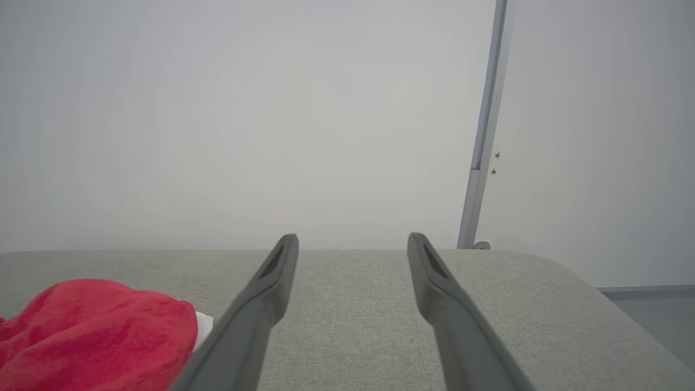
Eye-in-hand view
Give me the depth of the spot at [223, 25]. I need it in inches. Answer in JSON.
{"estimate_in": 18.5}
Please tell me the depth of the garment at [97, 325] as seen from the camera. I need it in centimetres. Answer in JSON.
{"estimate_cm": 19.9}
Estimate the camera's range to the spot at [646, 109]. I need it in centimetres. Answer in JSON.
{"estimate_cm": 57.4}
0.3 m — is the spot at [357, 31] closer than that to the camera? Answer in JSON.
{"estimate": false}
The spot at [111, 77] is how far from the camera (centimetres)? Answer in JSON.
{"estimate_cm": 49.5}
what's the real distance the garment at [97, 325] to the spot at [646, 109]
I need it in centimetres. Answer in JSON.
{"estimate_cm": 98.6}
